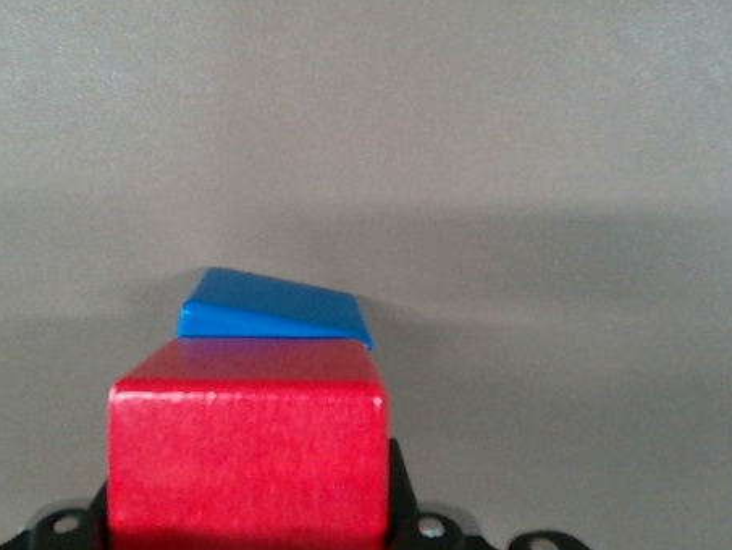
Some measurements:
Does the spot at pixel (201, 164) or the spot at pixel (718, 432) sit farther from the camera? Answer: spot at pixel (718, 432)
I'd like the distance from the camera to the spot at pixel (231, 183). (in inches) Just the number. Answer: 7.8
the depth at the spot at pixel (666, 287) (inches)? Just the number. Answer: 8.7
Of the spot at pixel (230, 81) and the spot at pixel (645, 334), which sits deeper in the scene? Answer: spot at pixel (645, 334)
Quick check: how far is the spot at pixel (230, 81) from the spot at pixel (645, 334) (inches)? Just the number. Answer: 6.4
